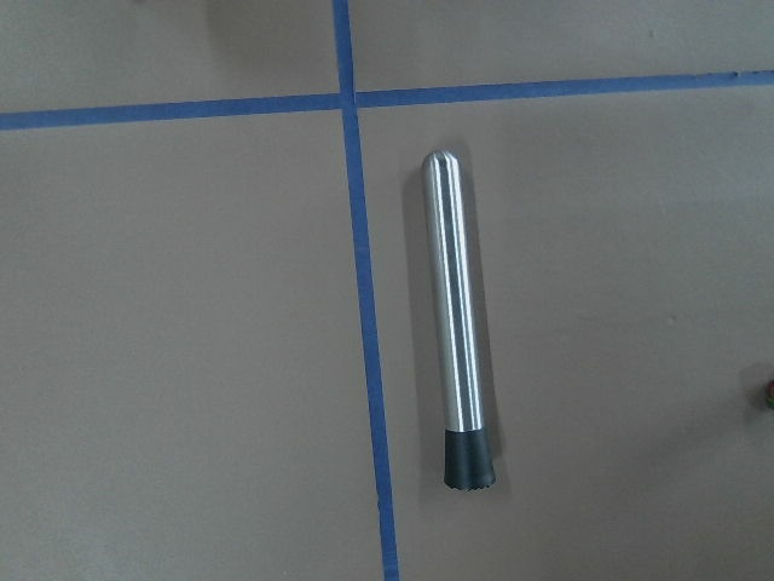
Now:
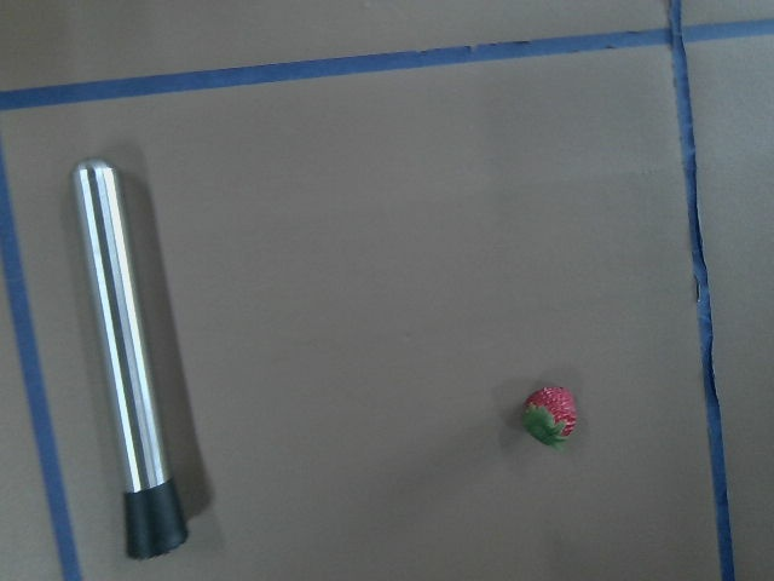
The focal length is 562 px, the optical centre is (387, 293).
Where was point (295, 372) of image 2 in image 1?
[578, 342]
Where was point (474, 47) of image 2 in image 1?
[740, 74]
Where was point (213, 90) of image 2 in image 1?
[529, 99]
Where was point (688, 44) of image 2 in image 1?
out of view
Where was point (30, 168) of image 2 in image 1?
[381, 157]
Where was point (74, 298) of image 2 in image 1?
[407, 267]
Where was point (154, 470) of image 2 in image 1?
[475, 415]
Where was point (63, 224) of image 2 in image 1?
[403, 204]
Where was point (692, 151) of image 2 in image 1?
out of view
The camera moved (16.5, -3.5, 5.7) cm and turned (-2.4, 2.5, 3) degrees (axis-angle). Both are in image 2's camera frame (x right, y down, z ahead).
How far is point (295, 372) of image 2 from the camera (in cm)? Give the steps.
Match in image 1: (578, 342)
Lens distortion: small
Without the rotation = (578, 342) rotated by (2.4, -2.5, -3) degrees = (552, 309)
Disparity in x = 552 − 295 = 257 px
Pixels from centre = 552 − 387 = 165 px
Depth = (focal length × move right − pixels from centre × move ahead) ÷ disparity = (562 × 16.5 − 165 × 5.7) ÷ 257 = (9273 − 940.5) ÷ 257 = 8332.5 ÷ 257 = 32.4 cm
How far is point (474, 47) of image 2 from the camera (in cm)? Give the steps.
Match in image 1: (740, 74)
Lens distortion: small
Without the rotation = (740, 74) rotated by (2.4, -2.5, -3) degrees = (700, 35)
Disparity in x = 700 − 474 = 226 px
Pixels from centre = 700 − 387 = 313 px
Depth = (focal length × move right − pixels from centre × move ahead) ÷ disparity = (562 × 16.5 − 313 × 5.7) ÷ 226 = (9273 − 1784.1) ÷ 226 = 7488.9 ÷ 226 = 33.1 cm
